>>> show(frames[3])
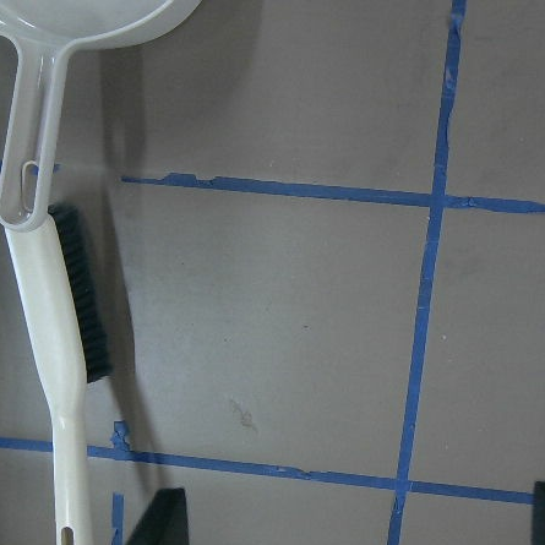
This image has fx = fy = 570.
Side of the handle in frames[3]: left.
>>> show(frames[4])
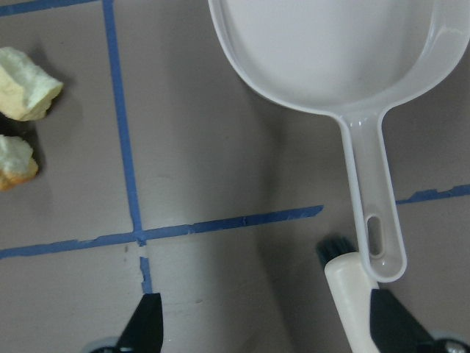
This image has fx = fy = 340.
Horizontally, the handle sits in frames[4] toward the right.
